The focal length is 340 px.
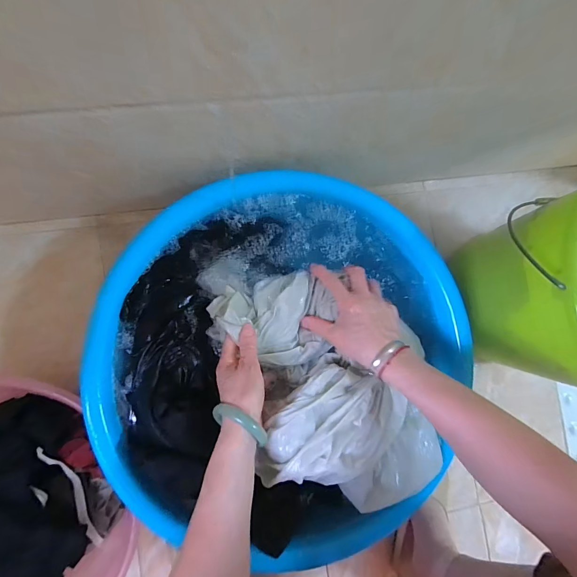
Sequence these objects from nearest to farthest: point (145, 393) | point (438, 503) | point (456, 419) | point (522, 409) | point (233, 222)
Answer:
point (456, 419) < point (145, 393) < point (233, 222) < point (438, 503) < point (522, 409)

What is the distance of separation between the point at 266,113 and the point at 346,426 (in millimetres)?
358

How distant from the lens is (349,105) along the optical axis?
0.37 metres

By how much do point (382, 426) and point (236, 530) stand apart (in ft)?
0.67

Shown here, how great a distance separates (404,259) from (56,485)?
57.5cm

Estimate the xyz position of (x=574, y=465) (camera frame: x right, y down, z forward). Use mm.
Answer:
(250, 155, 302)

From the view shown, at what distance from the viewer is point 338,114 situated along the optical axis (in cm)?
38.8

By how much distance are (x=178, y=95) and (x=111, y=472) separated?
414mm

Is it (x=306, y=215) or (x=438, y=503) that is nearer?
(x=306, y=215)

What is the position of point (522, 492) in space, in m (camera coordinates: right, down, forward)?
(0.209, 0.183, 0.309)

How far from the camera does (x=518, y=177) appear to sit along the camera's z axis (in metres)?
0.71

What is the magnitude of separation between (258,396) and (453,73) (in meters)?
0.40

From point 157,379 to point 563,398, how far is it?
776 millimetres

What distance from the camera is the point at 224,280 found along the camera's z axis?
459 millimetres

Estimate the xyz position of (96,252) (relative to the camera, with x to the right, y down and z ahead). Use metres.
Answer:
(-0.342, -0.064, 0.612)

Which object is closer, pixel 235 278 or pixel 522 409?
pixel 235 278

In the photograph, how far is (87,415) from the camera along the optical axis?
401 mm

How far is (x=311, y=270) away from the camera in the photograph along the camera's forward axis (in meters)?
0.48

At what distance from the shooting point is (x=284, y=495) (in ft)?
1.45

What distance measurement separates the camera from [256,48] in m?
0.28

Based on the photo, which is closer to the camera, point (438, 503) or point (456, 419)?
point (456, 419)

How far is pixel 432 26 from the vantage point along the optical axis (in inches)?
11.01

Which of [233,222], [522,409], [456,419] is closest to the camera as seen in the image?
[456,419]
